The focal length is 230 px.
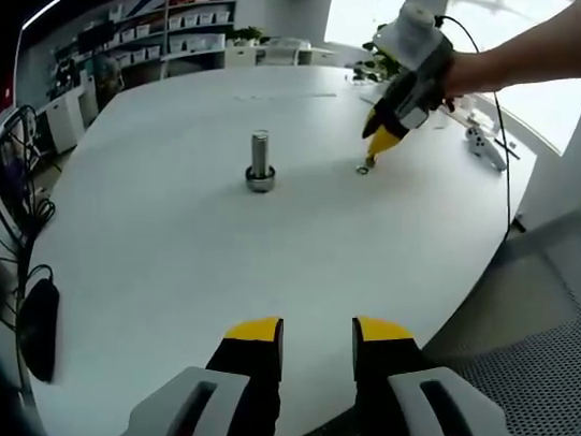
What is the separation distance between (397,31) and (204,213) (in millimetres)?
288

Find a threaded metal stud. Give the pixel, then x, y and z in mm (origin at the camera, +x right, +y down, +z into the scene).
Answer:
[260,157], at (-33, -65, 238)

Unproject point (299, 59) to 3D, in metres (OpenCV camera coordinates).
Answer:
(0.064, -2.202, 2.616)

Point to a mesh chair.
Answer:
(542, 328)

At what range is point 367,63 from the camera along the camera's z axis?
29.22 inches

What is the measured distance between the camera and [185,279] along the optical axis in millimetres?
179

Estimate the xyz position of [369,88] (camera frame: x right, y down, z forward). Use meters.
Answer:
(0.307, -0.524, 0.769)

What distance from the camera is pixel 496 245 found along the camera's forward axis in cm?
22.7

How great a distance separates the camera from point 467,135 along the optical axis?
0.51 m

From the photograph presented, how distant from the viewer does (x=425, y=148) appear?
41.4cm

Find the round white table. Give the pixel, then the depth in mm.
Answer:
[204, 269], 188 mm

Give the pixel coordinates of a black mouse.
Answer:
(38, 328)

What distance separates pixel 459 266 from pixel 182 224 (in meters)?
0.31

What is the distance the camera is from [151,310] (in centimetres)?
15.4

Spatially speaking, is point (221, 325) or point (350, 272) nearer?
point (221, 325)

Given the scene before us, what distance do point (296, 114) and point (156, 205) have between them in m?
0.35

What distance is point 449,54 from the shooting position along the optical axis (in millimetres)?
152

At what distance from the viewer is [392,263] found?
20.4cm

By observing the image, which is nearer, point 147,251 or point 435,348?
point 435,348

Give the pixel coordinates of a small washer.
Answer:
(363,170)

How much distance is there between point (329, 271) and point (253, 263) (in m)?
0.07

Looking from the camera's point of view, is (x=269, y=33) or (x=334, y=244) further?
(x=269, y=33)
